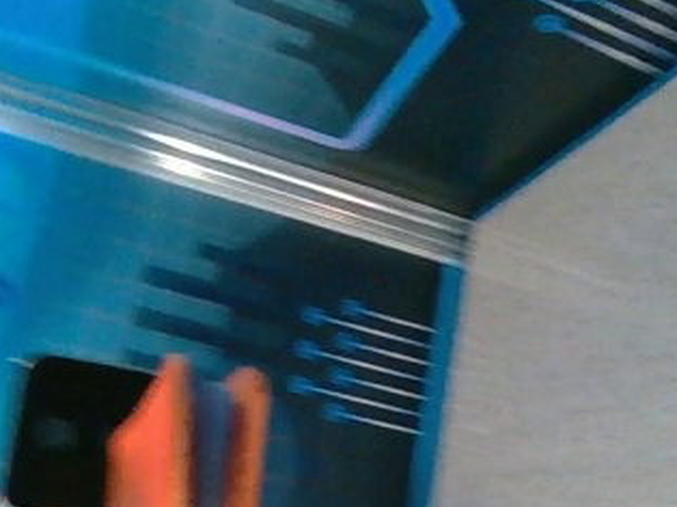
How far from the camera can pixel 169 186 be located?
2.766 feet

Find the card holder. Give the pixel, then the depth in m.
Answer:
(182,490), 0.111 m

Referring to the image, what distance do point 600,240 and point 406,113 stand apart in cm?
21.1

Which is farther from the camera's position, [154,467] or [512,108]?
[512,108]

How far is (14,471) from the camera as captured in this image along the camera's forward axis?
0.206 metres

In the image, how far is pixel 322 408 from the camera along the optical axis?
821 mm

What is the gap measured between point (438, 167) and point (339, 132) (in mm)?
101

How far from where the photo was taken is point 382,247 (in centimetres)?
90.0

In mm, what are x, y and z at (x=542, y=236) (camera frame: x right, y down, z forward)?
(169, -13, 711)

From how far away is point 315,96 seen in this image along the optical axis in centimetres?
74.8

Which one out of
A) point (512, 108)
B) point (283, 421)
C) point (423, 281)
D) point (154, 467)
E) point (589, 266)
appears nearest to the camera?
point (154, 467)

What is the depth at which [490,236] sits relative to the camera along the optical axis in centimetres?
81.3

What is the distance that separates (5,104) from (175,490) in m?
0.766

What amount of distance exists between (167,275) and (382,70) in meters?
0.283

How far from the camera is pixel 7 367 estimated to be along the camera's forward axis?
0.739m

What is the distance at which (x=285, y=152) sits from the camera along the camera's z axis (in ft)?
2.766

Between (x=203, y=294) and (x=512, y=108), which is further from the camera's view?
(x=203, y=294)

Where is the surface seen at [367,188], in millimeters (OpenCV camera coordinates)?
(29, -63, 873)
